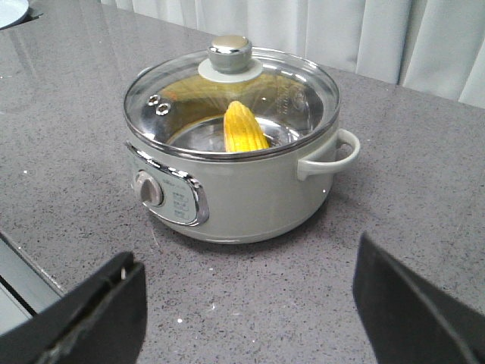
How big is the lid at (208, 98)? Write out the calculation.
Physical size ≈ 23.4 cm
Edges: (125, 98), (339, 98)
Size in the image = 339 - 125 = 214 px
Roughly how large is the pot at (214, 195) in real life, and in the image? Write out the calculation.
Physical size ≈ 23.8 cm
Edges: (133, 188), (339, 95)
Size in the image = sqrt((339 - 133)^2 + (188 - 95)^2) = 226 px
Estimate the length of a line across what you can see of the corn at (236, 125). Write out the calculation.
Physical size ≈ 4.4 cm
Edges: (224, 127), (258, 124)
Size in the image = sqrt((258 - 224)^2 + (127 - 124)^2) = 34 px
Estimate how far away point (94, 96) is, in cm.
70.6
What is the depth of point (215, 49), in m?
0.377
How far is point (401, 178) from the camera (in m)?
0.508
